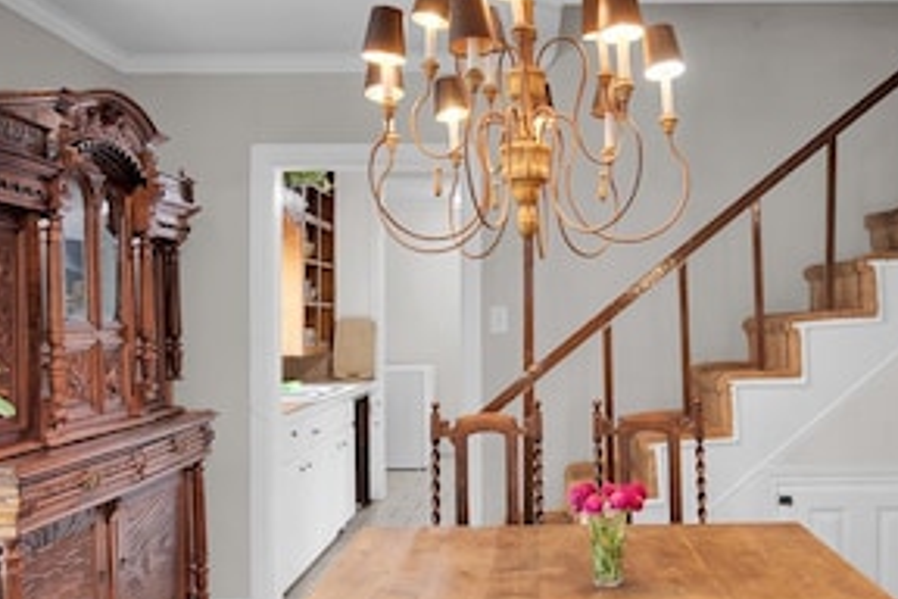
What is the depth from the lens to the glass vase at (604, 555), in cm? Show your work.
Edge pixels: (606, 513), (611, 588)
Actual size across the line of sight ≈ 17.0 cm
Size in the image = √((611 − 606)² + (588 − 513)²) = 75 px
Focal length ≈ 990 px
Depth = focal length × actual size ÷ size in the image = 990 × 17.0 ÷ 75 = 224.4 cm
